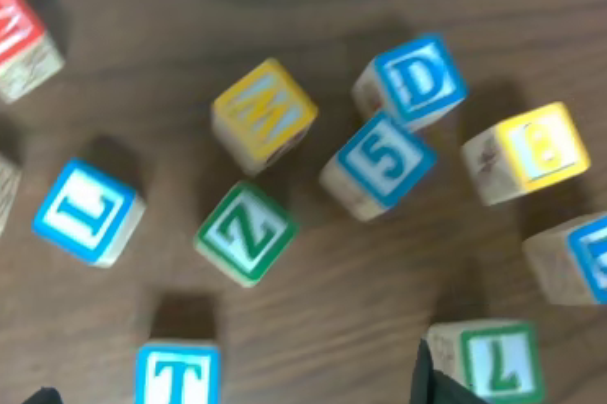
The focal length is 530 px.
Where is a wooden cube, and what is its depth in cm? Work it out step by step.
Location: (526, 154)
Edge pixels: (511, 118), (537, 188)
Size in pixels = √((537 − 511)² + (188 − 118)²) = 75 px
Actual size ≈ 3.0 cm
Depth = focal length × actual size ÷ size in pixels = 530 × 3.0 ÷ 75 = 21.2 cm
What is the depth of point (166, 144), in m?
0.24
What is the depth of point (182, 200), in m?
0.23
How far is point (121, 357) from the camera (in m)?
0.22
